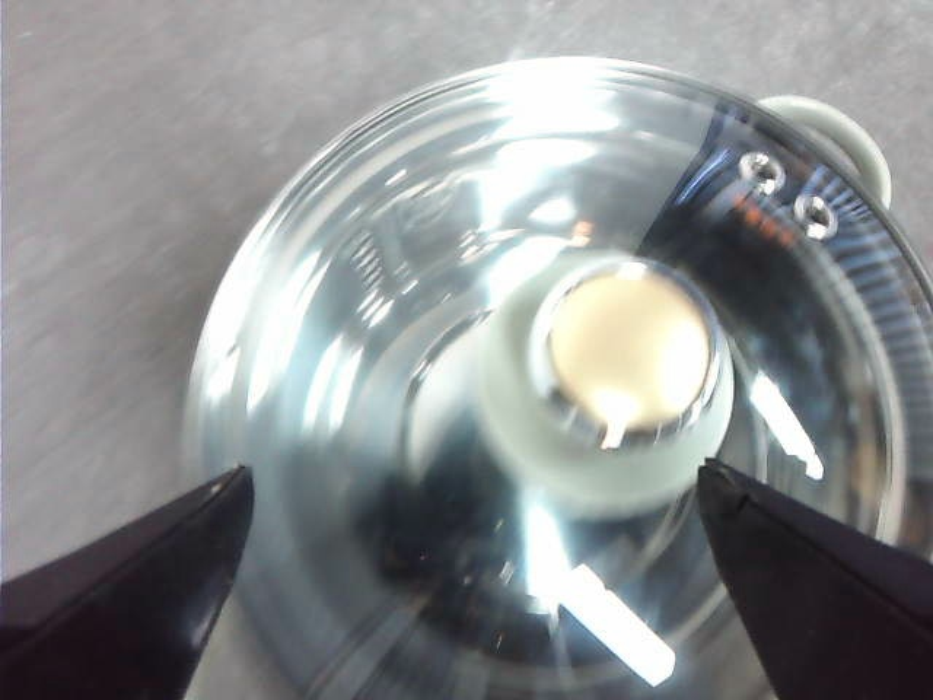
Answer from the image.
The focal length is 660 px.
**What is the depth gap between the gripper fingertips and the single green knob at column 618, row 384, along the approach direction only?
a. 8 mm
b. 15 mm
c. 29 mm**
c

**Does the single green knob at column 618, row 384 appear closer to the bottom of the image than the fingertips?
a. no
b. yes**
a

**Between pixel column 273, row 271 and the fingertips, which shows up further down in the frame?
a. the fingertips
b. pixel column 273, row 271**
a

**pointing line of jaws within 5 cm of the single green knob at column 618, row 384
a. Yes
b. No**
a

